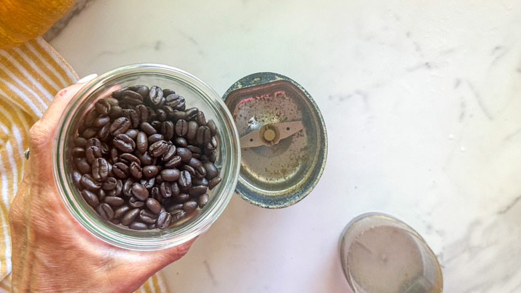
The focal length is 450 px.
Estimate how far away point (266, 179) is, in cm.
34.0
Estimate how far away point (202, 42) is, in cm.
35.4
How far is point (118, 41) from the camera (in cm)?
35.0
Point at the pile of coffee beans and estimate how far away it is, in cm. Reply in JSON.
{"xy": [145, 158], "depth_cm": 25.7}
